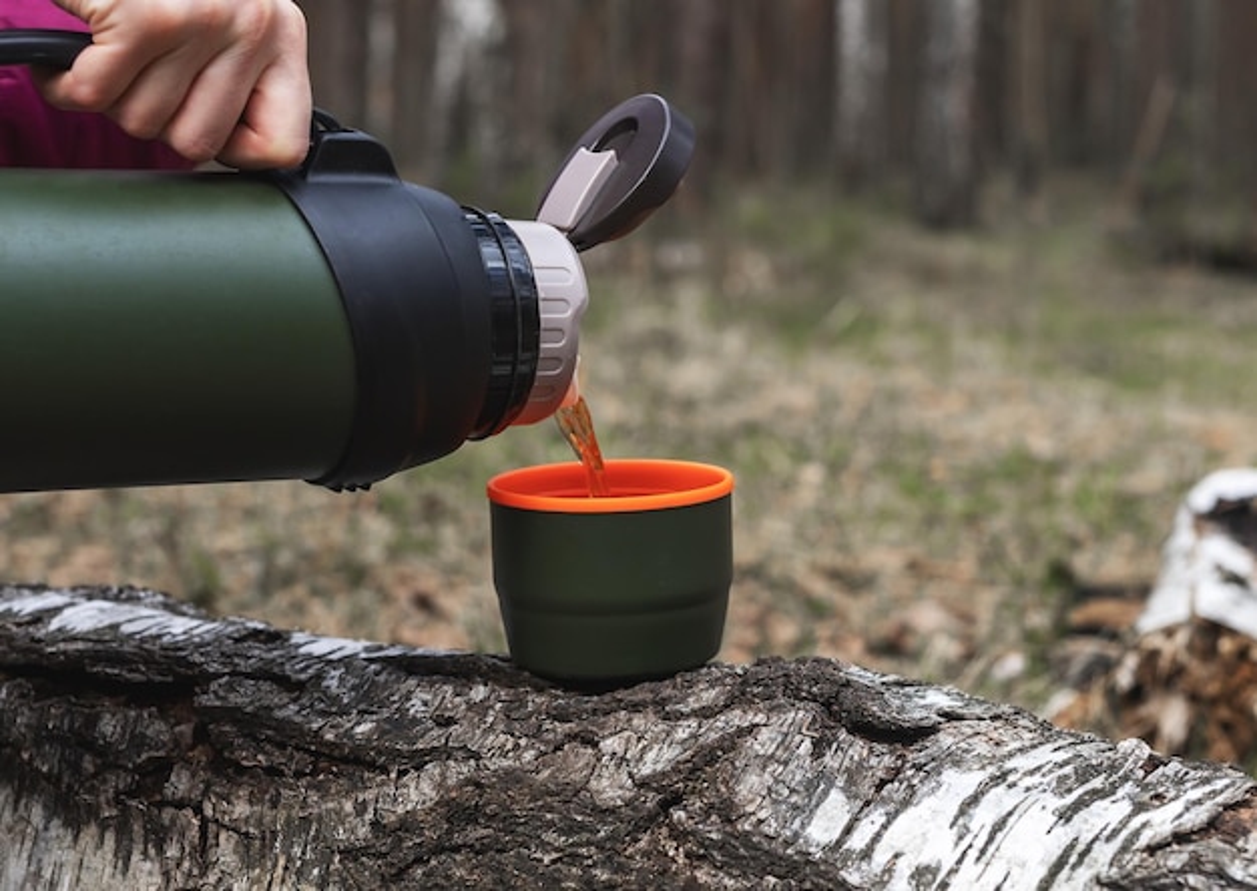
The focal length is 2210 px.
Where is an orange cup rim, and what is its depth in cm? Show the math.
Location: (619, 472)
Endpoints: (488, 490), (731, 482)
Size in pixels = √((731 − 488)² + (490 − 482)²) = 243 px
True size ≈ 9.6 cm
Distance from the camera = focal length × true size ÷ size in pixels = 2210 × 9.6 ÷ 243 = 87.3 cm
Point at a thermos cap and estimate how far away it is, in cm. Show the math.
Location: (553, 316)
Endpoints: (549, 416), (553, 227)
Size in pixels = √((553 − 549)² + (416 − 227)²) = 189 px
True size ≈ 6.6 cm
Distance from the camera = focal length × true size ÷ size in pixels = 2210 × 6.6 ÷ 189 = 77.2 cm
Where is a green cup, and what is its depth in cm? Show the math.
Location: (613, 568)
Endpoints: (494, 582), (731, 554)
Size in pixels = √((731 − 494)² + (582 − 554)²) = 239 px
True size ≈ 8.8 cm
Distance from the camera = focal length × true size ÷ size in pixels = 2210 × 8.8 ÷ 239 = 81.4 cm
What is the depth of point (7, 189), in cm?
71.7
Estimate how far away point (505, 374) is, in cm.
76.4
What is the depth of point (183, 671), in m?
0.869
